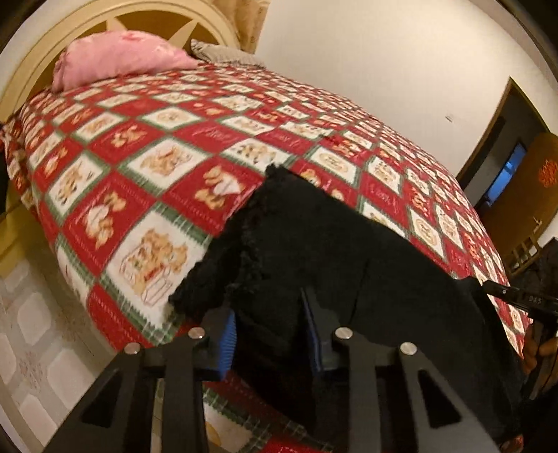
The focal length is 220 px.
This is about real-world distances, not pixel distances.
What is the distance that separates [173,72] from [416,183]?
2.969ft

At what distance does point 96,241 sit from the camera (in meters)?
0.146

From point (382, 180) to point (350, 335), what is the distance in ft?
1.227

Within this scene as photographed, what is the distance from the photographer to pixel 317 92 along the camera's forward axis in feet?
3.606

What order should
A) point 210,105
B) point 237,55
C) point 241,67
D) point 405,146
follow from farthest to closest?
point 237,55
point 241,67
point 405,146
point 210,105

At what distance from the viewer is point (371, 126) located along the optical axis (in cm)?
85.5

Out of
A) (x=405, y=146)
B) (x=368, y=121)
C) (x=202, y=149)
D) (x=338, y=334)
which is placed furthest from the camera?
(x=368, y=121)

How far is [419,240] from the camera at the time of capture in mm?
274

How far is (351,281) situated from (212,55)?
5.072ft

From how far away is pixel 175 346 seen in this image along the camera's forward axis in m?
0.062

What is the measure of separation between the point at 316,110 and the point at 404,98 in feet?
5.797

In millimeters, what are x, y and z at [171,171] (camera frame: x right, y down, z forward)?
(-115, -60, 210)

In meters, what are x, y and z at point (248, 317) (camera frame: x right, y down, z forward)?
(-0.015, 0.045, 0.101)

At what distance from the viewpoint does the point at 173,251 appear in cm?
16.1

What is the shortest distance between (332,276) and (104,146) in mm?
315

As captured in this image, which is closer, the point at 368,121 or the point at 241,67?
the point at 368,121

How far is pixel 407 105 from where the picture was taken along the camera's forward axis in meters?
1.689

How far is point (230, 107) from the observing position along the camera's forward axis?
1.357 feet

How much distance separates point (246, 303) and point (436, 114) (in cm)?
253.5

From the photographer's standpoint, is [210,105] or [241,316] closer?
[241,316]

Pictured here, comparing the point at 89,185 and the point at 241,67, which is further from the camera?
the point at 241,67

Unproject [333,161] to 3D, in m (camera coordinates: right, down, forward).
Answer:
(0.090, -0.108, 0.342)

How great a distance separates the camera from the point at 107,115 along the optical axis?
10.40 inches
